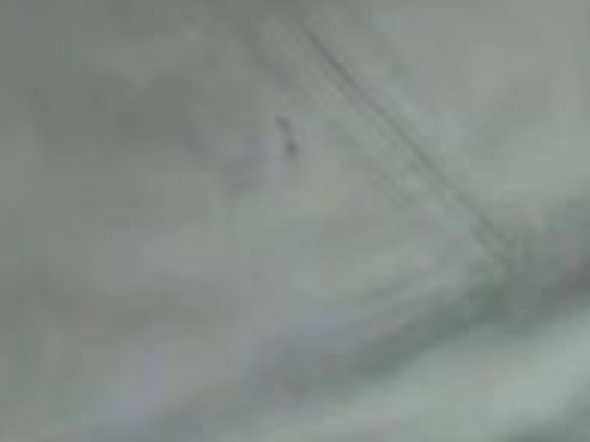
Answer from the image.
So how far away from us is the surface at x=222, y=146 in this picture (meters)? Tell me briefly.
Answer:
0.273m from the camera.
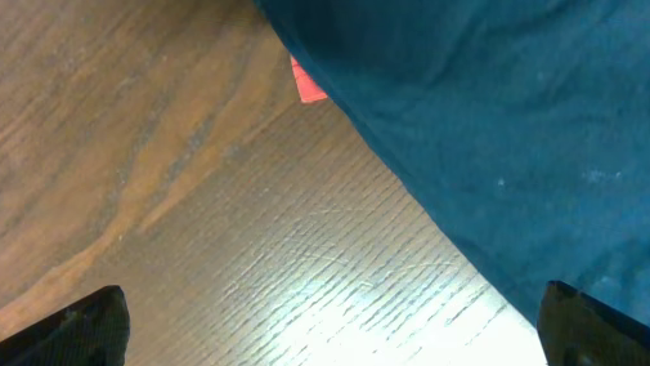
So how far away from us is the surface at x=84, y=221 in this picture (meters)? Tell me briefly.
Answer:
0.227m from the camera.
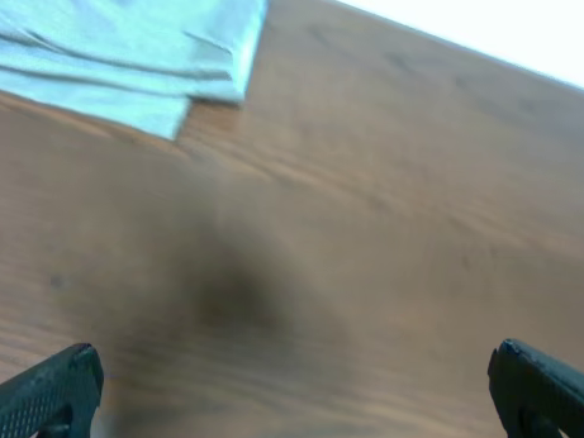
So how far away from us is the surface at x=418, y=179 in this picture (meters)? Tell me briefly.
Answer:
0.402m from the camera.
